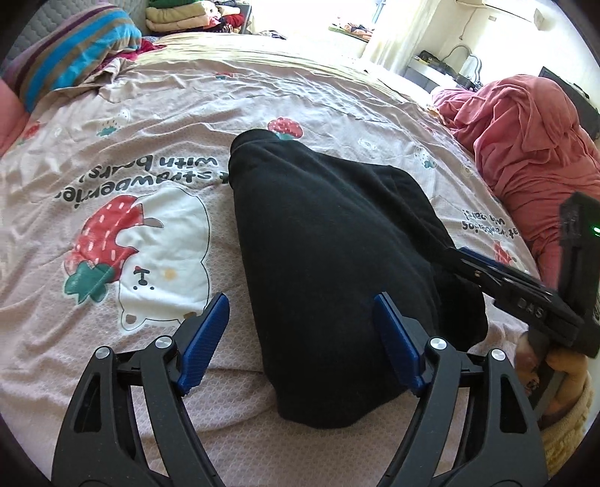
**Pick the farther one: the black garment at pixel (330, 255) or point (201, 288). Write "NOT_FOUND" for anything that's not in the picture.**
point (201, 288)

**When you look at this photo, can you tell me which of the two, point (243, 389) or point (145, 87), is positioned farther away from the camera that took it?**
point (145, 87)

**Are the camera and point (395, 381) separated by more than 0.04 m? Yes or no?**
yes

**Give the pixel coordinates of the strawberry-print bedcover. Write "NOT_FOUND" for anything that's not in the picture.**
(150, 112)

